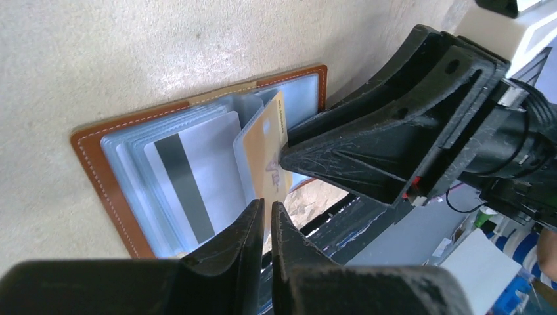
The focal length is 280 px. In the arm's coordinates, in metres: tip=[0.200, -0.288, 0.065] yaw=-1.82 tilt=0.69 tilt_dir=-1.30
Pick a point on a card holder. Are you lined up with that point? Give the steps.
Card holder: pixel (300, 83)
Going straight down, the gripper lands at: (230, 170)
Error right in the image ≈ 0.059 m
Error up in the image ≈ 0.045 m
Image right, in the arm's axes = (cos(yaw), sin(yaw)) = (cos(-1.82), sin(-1.82)) = (-0.247, -0.969)
Image up, in the arm's axes = (-sin(yaw), cos(yaw)) = (0.969, -0.247)
Move = error right × image right + error up × image up = 0.059 × (-0.247, -0.969) + 0.045 × (0.969, -0.247) = (0.029, -0.068) m
Goal = tip + move = (0.200, -0.288) + (0.029, -0.068) = (0.229, -0.356) m
Distance to move = √(0.029² + (-0.068)²) = 0.074 m
Lined up (within 0.02 m)? 0.074 ≥ 0.02, so no
